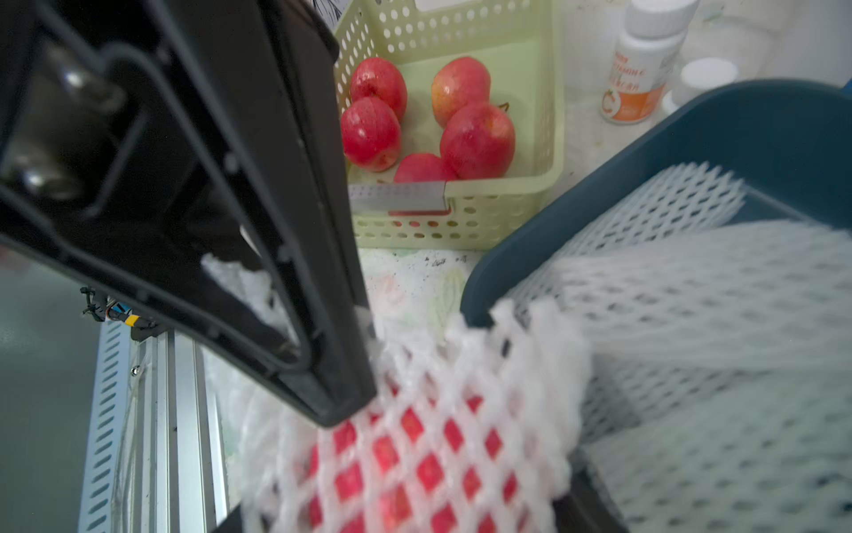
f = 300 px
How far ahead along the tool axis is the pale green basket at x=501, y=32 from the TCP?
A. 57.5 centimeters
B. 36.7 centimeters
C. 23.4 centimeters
B
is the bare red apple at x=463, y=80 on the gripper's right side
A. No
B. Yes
B
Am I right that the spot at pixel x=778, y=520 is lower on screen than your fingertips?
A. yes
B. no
A
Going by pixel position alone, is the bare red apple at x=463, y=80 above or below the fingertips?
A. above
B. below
A
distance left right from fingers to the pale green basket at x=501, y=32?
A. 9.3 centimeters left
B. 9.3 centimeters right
B
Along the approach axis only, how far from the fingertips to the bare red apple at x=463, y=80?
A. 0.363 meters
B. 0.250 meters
B
